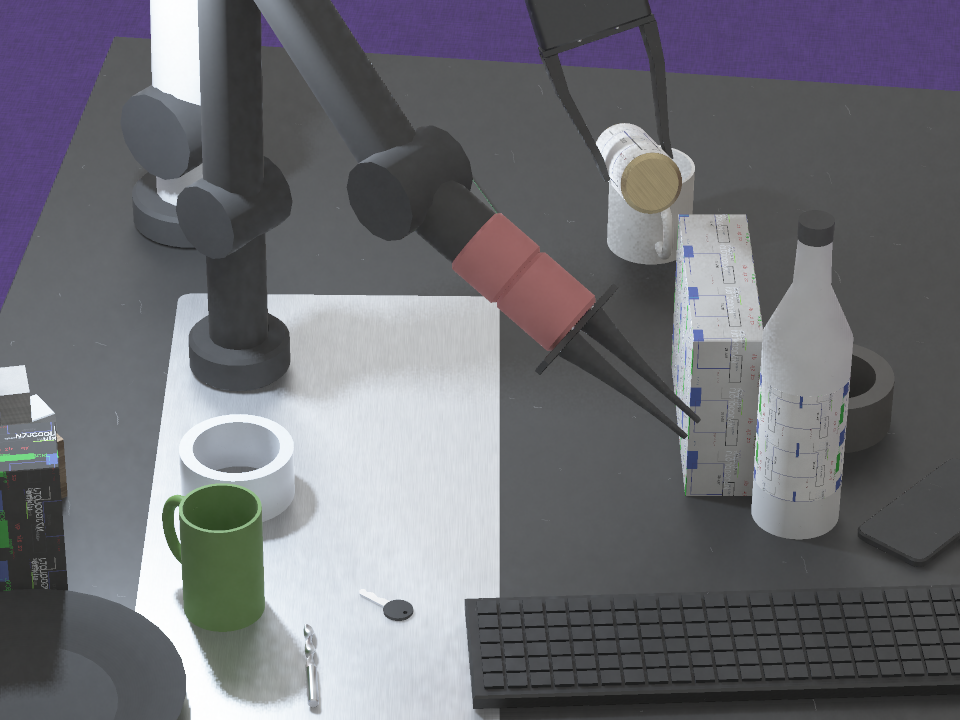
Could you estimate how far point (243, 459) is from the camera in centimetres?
309.0

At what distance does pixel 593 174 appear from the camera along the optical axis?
3.51 m

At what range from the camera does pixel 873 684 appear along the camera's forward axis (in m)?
2.83

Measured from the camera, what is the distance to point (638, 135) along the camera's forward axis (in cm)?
302.7

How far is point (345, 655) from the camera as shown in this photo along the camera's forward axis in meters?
2.88

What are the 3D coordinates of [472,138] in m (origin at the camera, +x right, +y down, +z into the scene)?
(-0.008, -0.226, 3.566)

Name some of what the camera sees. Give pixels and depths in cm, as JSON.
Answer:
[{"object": "mug", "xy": [219, 555], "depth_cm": 285.7}]

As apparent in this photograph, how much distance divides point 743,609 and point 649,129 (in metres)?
0.81

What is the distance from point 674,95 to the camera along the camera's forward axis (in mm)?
3642

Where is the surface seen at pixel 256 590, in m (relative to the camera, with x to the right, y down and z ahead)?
(-0.185, 0.191, 2.897)

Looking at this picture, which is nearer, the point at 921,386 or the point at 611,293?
the point at 611,293

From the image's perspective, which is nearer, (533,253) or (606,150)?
(533,253)

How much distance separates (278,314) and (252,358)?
13.0 cm

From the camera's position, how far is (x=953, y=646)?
2867mm

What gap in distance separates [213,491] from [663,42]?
8.112 feet

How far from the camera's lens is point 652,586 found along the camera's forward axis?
2.96m

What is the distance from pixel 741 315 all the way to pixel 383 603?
397mm

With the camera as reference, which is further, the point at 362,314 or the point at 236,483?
the point at 362,314
